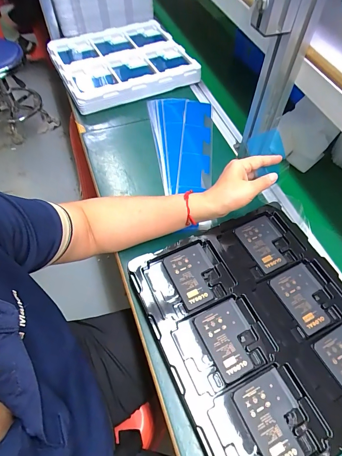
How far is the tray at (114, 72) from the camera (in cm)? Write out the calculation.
Endpoints: (63, 83), (184, 49)
Actual size: about 34.0 cm
Apparent size = sqrt((184 - 63)^2 + (83 - 49)^2) = 126 px
Focal length: about 280 px
Depth = focal length * actual size / apparent size = 280 * 34.0 / 126 = 75.6 cm
